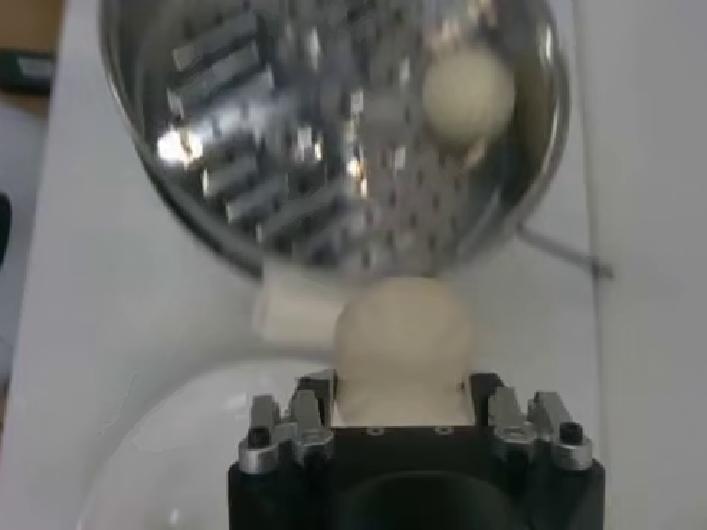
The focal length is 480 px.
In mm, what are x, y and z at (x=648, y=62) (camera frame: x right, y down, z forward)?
(338, -231, 526)

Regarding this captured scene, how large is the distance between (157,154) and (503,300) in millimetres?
375

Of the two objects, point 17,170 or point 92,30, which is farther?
point 17,170

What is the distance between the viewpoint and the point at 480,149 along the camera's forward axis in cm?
37.3

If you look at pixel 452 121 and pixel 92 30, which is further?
pixel 92 30

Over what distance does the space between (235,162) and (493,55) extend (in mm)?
207

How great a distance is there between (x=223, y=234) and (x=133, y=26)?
0.142 m

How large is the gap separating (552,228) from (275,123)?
361 mm

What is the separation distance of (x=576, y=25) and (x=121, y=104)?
0.616 m

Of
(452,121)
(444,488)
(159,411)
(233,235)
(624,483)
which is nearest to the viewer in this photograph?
(444,488)

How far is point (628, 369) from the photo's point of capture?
49.5cm

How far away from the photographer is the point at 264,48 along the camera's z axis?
360mm

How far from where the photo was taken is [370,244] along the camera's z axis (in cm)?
35.3

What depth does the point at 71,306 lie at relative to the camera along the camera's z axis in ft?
1.426

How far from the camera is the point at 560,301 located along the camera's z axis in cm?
53.7

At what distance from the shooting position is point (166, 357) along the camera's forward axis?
44.1cm

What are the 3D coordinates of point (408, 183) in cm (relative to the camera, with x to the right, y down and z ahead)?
(4.2, -6.2, 36.6)

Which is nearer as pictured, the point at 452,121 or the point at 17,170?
the point at 452,121

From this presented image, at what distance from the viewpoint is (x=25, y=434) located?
40.8cm

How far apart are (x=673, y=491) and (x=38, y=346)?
0.601 meters

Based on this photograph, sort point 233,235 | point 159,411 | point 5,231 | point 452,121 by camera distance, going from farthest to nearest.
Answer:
1. point 5,231
2. point 159,411
3. point 452,121
4. point 233,235

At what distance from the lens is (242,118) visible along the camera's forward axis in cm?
34.6

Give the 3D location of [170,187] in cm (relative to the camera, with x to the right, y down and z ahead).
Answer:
(-9.8, -4.1, 25.9)
